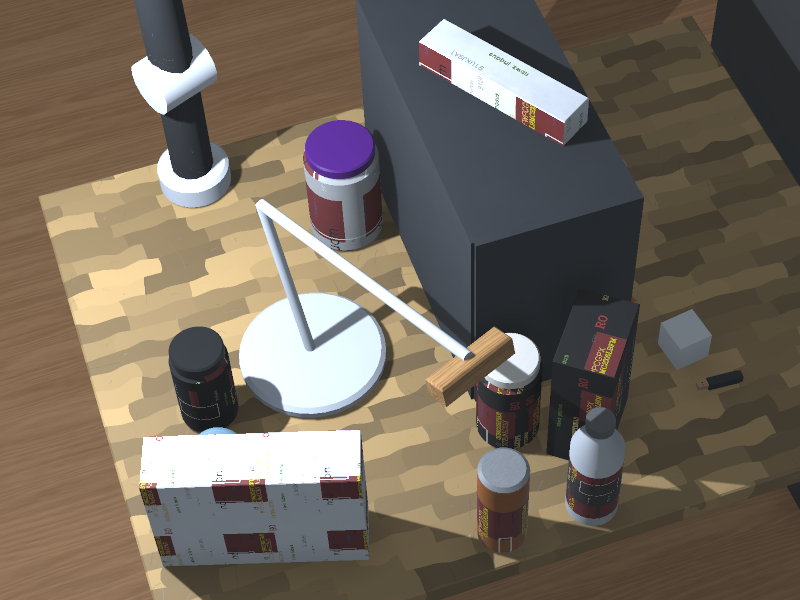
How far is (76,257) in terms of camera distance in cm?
207.6

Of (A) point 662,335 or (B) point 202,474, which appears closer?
(B) point 202,474

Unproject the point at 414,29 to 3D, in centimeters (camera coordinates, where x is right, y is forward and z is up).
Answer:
(1.6, 188.7, 29.5)

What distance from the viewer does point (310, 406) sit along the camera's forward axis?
1918 millimetres

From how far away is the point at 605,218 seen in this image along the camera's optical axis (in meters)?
1.743

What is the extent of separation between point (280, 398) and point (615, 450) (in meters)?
0.398

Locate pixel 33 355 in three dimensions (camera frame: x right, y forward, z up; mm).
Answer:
(-583, 2750, -88)

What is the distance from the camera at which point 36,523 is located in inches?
101.18

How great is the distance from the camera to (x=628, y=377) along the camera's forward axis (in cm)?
187.3

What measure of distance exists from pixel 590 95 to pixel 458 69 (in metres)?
0.432

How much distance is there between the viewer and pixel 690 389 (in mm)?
1936

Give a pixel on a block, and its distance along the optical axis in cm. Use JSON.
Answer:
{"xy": [684, 339], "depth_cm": 192.6}

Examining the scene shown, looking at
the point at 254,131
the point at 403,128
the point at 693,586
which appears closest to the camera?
the point at 403,128

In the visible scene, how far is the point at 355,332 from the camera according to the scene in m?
1.975

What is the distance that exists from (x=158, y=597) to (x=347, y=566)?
200mm

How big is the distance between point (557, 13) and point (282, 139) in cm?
112.4

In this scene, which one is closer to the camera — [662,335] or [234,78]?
[662,335]

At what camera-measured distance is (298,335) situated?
1976 mm
